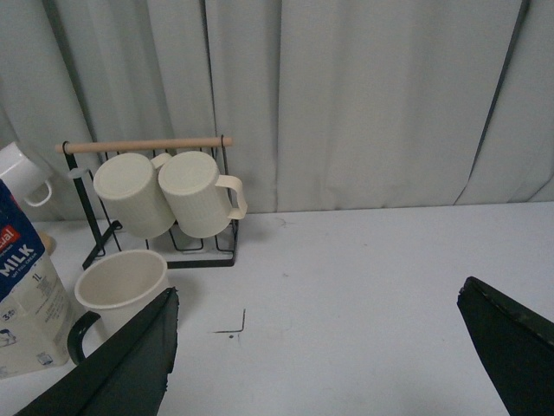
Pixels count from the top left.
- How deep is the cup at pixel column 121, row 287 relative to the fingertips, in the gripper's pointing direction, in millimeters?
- 244 millimeters
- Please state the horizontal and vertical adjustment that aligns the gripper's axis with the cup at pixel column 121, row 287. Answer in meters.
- left: 0.201 meters, down: 0.223 meters
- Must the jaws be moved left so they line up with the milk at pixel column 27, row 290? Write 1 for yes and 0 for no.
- 1
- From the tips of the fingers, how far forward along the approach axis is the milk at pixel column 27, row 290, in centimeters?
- 17.4 centimeters
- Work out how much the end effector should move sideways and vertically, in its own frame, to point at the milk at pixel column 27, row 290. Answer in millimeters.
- left: 254 millimeters, down: 164 millimeters
